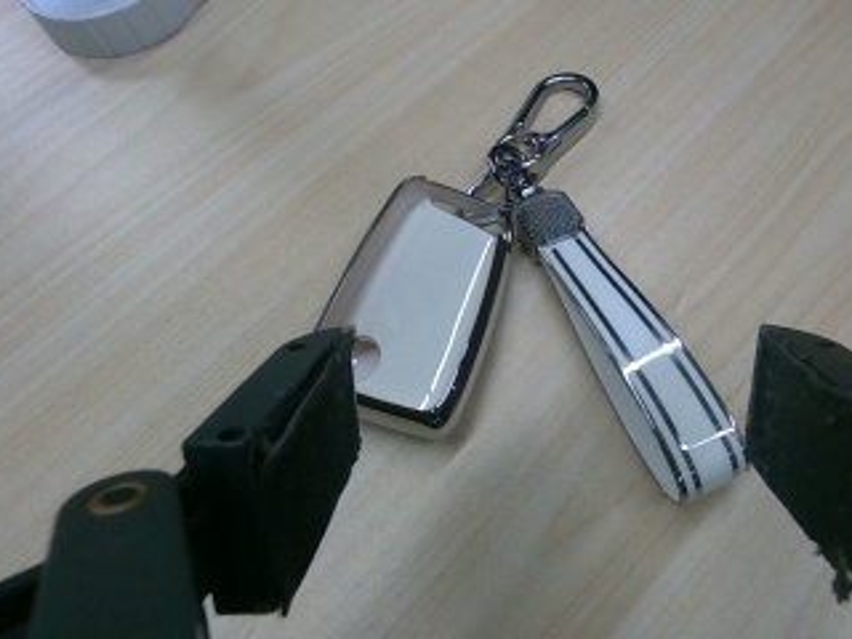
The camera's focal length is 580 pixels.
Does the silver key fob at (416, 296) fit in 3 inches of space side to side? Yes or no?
yes
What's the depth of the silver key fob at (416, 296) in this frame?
5.9 inches
